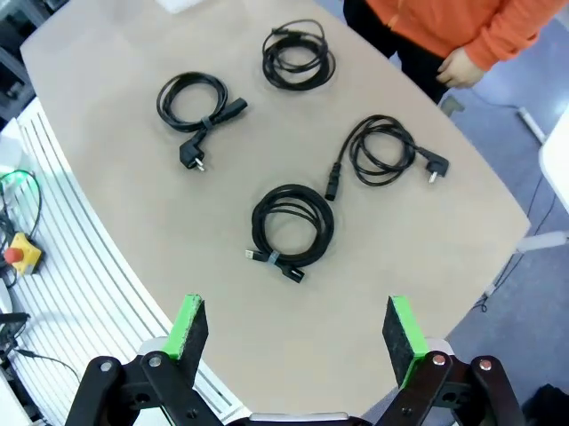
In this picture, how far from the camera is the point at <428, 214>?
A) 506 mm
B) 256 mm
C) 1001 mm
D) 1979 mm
A
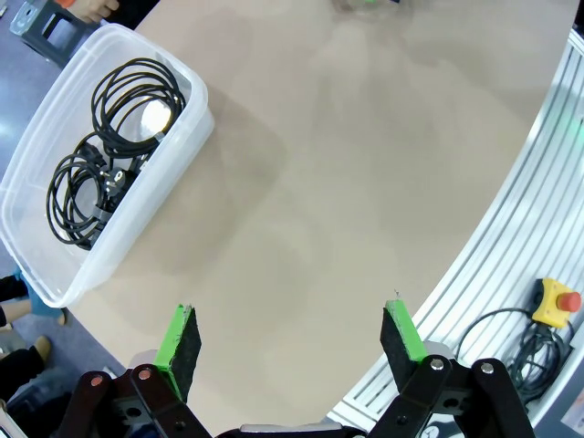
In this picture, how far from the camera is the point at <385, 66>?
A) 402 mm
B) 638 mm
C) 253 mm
A
